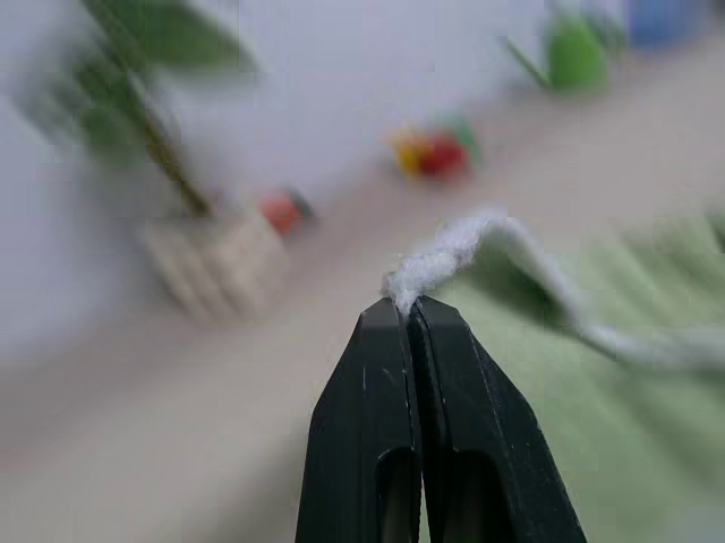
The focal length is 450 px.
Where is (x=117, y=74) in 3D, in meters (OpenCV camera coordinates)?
(-0.158, -0.129, 0.283)

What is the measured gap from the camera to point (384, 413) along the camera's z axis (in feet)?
0.207

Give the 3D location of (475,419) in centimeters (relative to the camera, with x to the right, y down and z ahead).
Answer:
(1.6, 2.0, 6.2)

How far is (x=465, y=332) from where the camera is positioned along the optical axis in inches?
2.98

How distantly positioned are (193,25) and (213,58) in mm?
24

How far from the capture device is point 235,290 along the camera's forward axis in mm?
388

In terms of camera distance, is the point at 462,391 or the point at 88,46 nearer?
the point at 462,391

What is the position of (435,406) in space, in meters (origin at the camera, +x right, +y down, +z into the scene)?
(0.010, 0.019, 0.064)

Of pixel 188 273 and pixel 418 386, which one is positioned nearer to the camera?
pixel 418 386

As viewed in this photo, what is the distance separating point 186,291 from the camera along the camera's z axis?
15.65 inches

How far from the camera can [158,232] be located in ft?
1.232

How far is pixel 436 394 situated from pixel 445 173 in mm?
435

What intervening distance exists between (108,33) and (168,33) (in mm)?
36

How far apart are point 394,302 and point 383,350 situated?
2.0 cm

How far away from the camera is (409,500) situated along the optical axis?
0.063m

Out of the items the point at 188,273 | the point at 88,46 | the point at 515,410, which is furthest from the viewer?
the point at 188,273

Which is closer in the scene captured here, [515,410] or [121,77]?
[515,410]

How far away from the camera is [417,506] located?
0.211 feet

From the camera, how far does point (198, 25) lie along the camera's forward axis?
0.990 ft

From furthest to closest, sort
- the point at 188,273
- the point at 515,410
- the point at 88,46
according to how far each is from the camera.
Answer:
the point at 188,273, the point at 88,46, the point at 515,410

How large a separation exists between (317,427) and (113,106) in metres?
0.310

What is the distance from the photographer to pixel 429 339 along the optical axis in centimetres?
7.5
